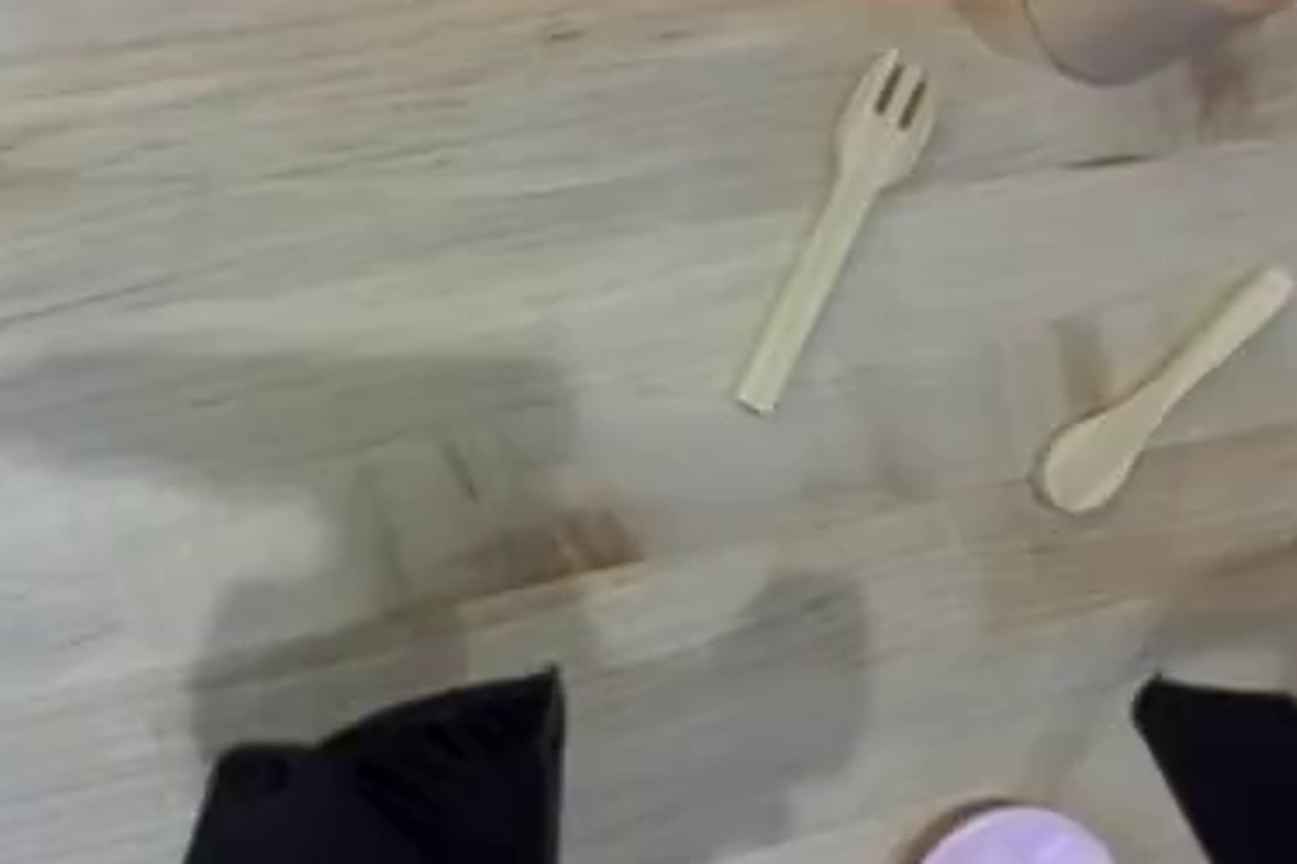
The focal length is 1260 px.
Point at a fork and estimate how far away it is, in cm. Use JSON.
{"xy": [892, 102], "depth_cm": 37.3}
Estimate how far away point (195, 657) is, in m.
0.335
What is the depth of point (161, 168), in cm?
32.5
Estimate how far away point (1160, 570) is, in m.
0.406
